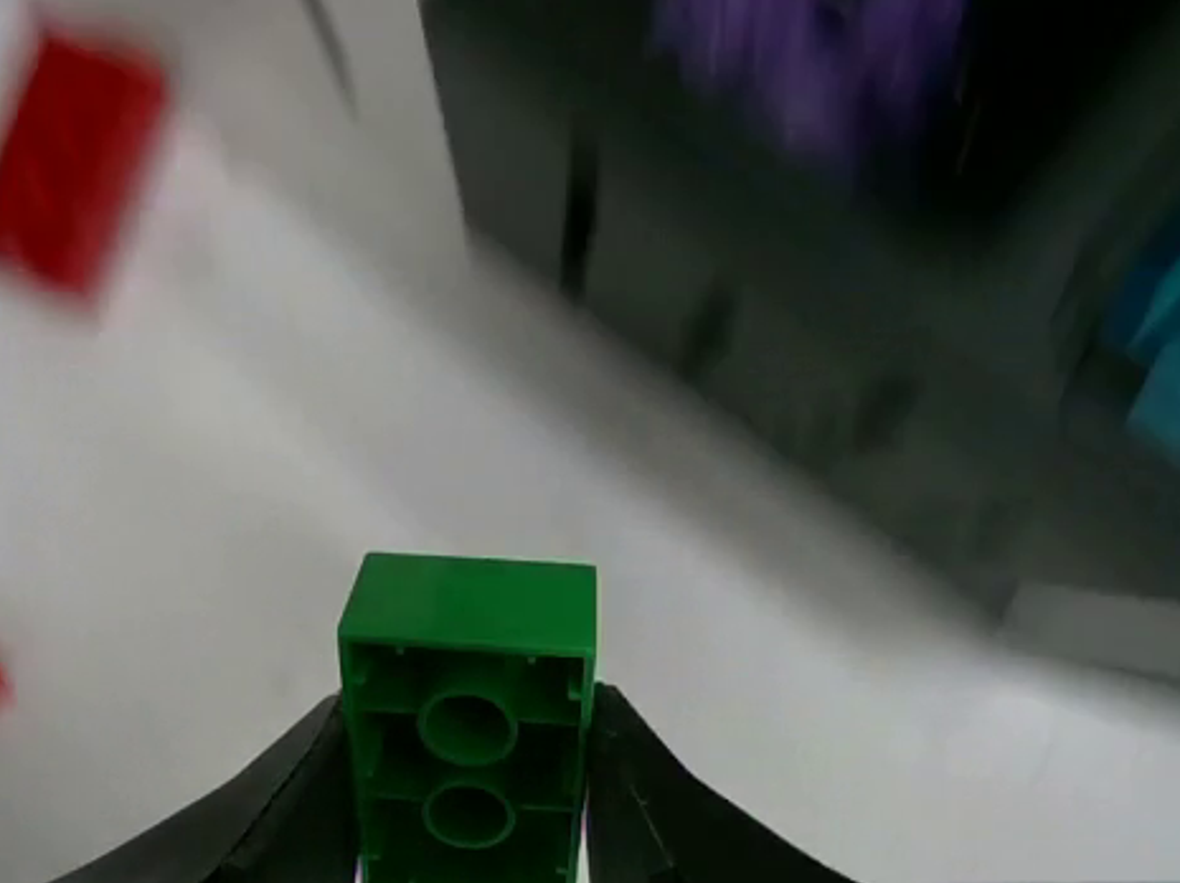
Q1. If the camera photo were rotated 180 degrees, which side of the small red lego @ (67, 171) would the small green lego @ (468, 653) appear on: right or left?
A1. left

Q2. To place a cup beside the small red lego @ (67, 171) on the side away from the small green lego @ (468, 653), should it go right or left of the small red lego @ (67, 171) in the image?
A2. left

